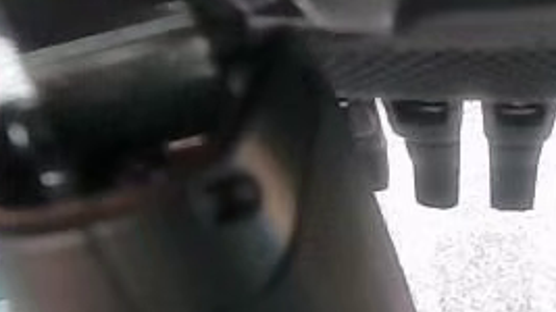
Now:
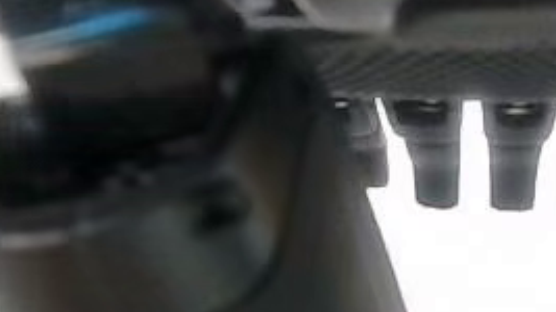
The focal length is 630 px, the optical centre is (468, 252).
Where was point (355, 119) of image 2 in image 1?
on the gripper
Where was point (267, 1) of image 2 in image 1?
on the gripper
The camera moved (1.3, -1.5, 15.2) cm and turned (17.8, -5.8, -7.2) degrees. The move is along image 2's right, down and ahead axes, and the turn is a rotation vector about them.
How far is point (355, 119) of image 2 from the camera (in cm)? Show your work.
Same point in image 1: it moves with the camera, so can't triangulate
Depth by eye: about 10.9 cm
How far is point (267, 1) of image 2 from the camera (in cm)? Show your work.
Same point in image 1: it moves with the camera, so can't triangulate
Depth by eye: about 5.6 cm
